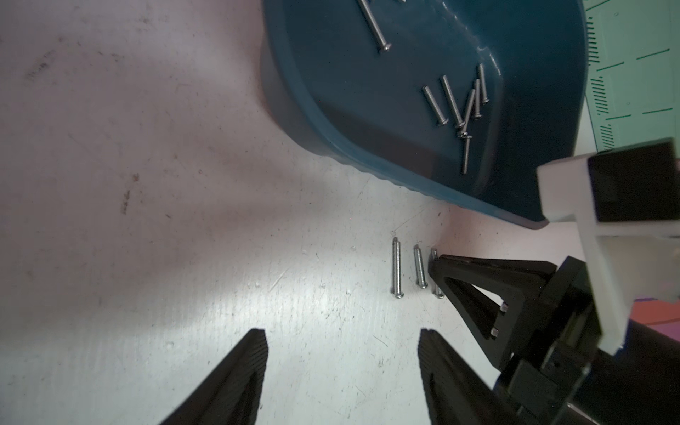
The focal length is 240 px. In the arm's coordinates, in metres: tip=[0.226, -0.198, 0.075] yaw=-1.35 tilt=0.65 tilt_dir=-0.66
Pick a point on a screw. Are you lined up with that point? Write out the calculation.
Screw: at (442, 120)
Going straight down, the gripper lands at: (288, 288)
Error right in the picture ≈ 0.127 m
Error up in the picture ≈ 0.111 m
Picture right, in the arm's axes = (cos(yaw), sin(yaw)) = (cos(-1.35), sin(-1.35)) = (0.219, -0.976)
Picture up, in the arm's axes = (-sin(yaw), cos(yaw)) = (0.976, 0.219)
Move = error right * picture right + error up * picture up = 0.127 * (0.219, -0.976) + 0.111 * (0.976, 0.219) = (0.136, -0.100) m
Goal = tip + move = (0.226, -0.198) + (0.136, -0.100) = (0.362, -0.298) m
Length of the move = sqrt(0.136^2 + (-0.100)^2) = 0.169 m
Lined up (within 0.02 m)? 0.169 >= 0.02, so no
